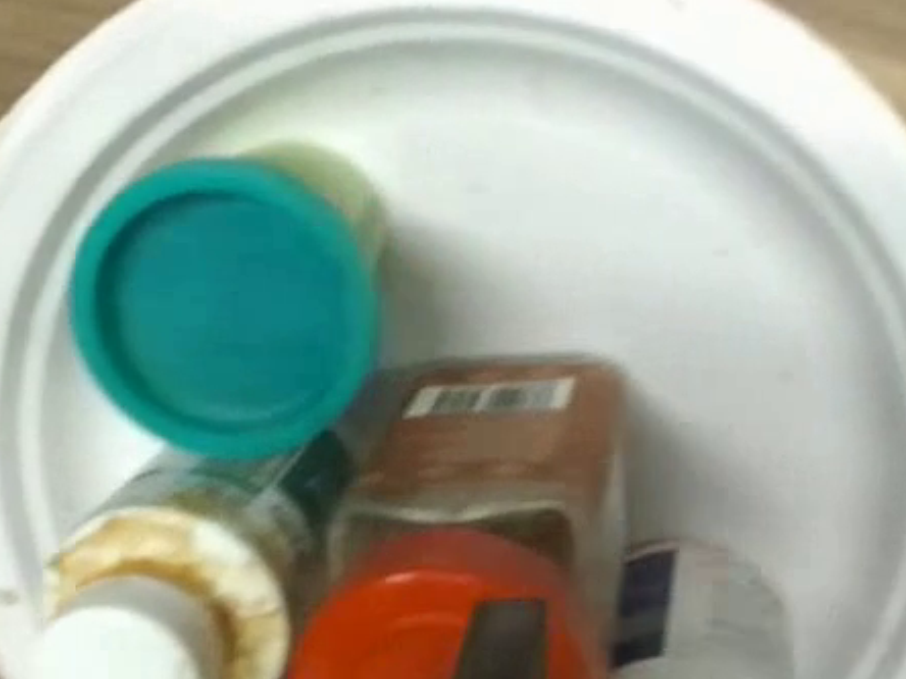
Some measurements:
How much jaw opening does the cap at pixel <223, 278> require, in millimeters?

About 50 mm

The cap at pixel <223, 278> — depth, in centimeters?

About 25.1 cm

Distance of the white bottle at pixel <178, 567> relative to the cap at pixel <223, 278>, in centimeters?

About 4.9 cm

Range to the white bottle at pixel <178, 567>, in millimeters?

About 241 mm

